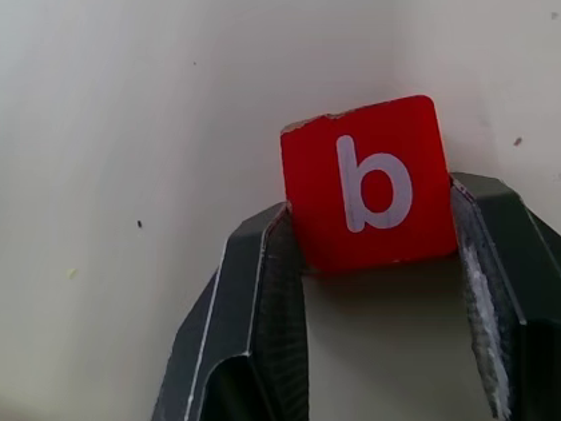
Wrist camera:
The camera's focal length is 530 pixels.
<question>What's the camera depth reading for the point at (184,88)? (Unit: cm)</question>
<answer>12.6 cm</answer>
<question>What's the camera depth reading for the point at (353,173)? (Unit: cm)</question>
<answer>10.2 cm</answer>
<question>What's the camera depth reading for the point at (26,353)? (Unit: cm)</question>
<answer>11.5 cm</answer>
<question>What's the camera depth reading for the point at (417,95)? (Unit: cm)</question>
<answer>10.2 cm</answer>
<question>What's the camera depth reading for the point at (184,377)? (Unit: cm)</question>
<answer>6.7 cm</answer>
